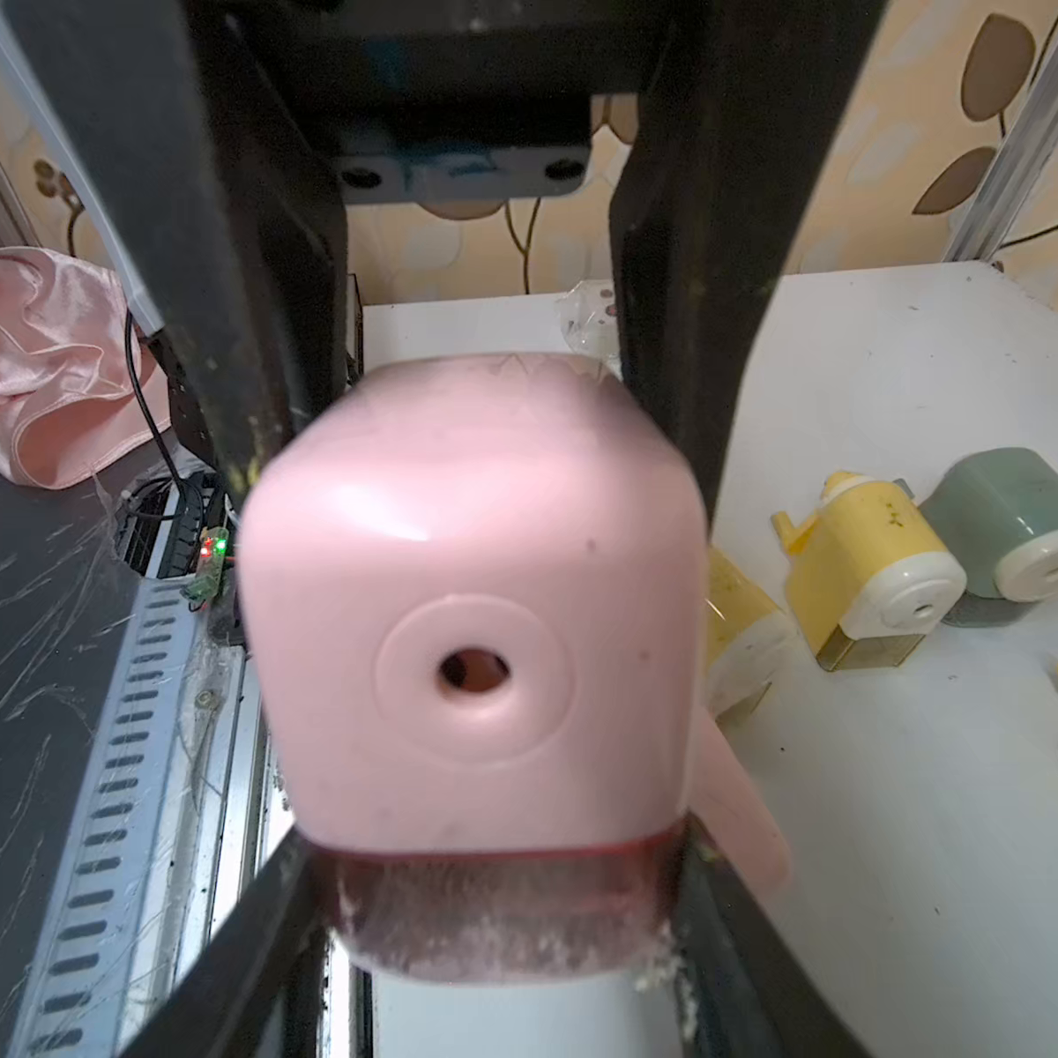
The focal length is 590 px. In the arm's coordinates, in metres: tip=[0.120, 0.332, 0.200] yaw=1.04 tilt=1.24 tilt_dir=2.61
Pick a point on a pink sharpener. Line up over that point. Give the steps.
Pink sharpener: pixel (470, 595)
Going straight down, the gripper lands at: (493, 1026)
Error right in the image ≈ -0.004 m
Error up in the image ≈ 0.007 m
Image right, in the arm's axes = (cos(yaw), sin(yaw)) = (cos(1.04), sin(1.04)) = (0.506, 0.862)
Image up, in the arm's axes = (-sin(yaw), cos(yaw)) = (-0.862, 0.506)
Move = error right · image right + error up · image up = -0.004 · (0.506, 0.862) + 0.007 · (-0.862, 0.506) = (-0.008, 0.000) m
New position = tip + move = (0.120, 0.332) + (-0.008, 0.000) = (0.112, 0.332) m
Length of the move = √((-0.008)² + 0.000²) = 0.008 m
Lined up before moving (within 0.02 m)? 0.008 < 0.02, so yes
